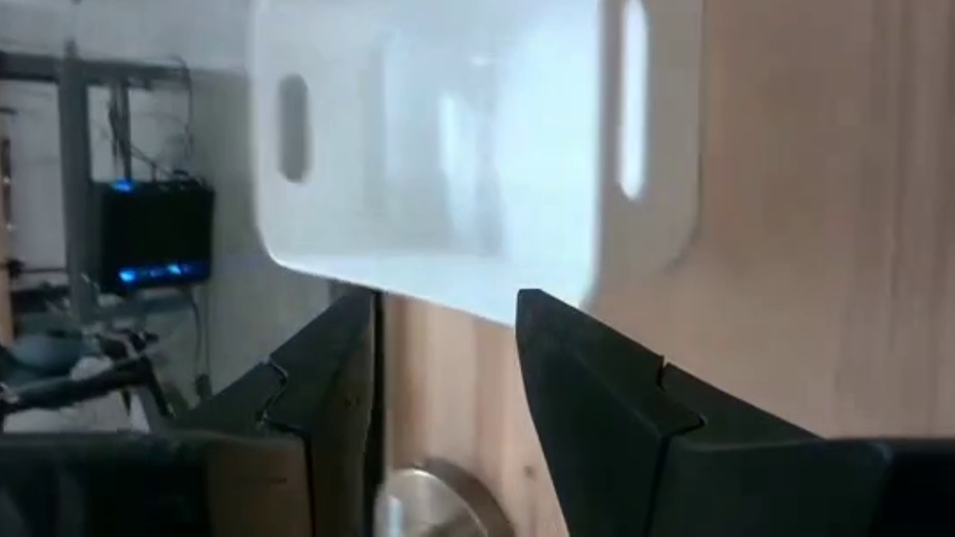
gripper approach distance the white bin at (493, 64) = 18 cm.
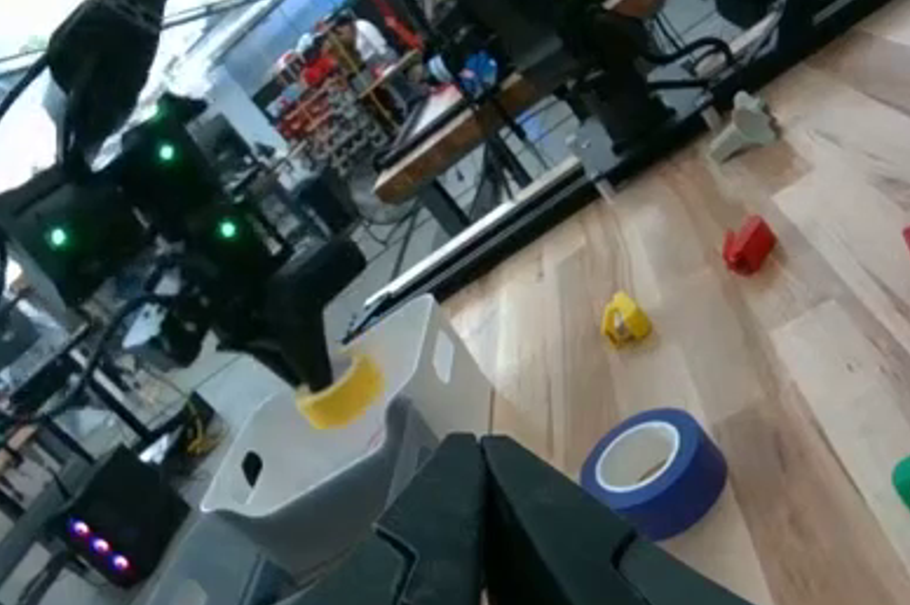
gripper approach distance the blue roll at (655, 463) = 21 cm.
